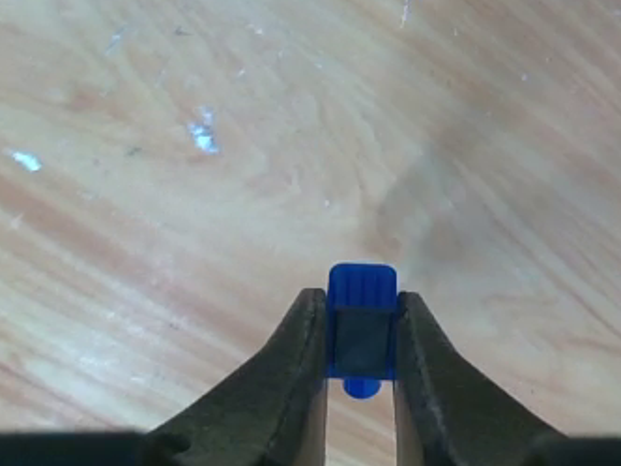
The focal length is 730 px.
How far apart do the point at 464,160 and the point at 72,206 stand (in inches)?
3.71

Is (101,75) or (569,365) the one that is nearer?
(101,75)

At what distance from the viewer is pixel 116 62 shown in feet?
0.512

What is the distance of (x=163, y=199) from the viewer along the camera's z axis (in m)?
0.175

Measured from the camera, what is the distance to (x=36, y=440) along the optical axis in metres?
0.035

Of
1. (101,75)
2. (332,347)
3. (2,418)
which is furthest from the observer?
(2,418)

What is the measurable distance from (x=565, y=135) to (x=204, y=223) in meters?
0.086

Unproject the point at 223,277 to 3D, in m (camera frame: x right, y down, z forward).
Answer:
(-0.022, 0.011, 0.187)

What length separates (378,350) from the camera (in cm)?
13.7

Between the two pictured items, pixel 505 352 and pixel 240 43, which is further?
pixel 505 352

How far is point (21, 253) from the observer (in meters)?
0.190

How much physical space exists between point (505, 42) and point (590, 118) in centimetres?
2.6

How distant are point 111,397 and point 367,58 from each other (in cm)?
12.9

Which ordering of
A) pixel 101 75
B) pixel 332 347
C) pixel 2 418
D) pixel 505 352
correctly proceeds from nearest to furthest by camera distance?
1. pixel 332 347
2. pixel 101 75
3. pixel 505 352
4. pixel 2 418

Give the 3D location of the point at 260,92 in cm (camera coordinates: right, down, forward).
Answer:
(-1.0, -3.0, 15.6)

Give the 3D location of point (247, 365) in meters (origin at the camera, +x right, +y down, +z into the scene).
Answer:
(-0.009, 0.018, 0.103)

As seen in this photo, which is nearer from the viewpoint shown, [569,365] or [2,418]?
[569,365]

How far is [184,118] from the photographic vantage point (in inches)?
6.38

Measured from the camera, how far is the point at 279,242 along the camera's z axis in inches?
7.05

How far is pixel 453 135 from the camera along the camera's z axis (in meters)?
0.157

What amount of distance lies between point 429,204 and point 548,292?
40 millimetres

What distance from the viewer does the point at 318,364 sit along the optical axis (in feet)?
0.361

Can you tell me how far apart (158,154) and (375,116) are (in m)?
0.050
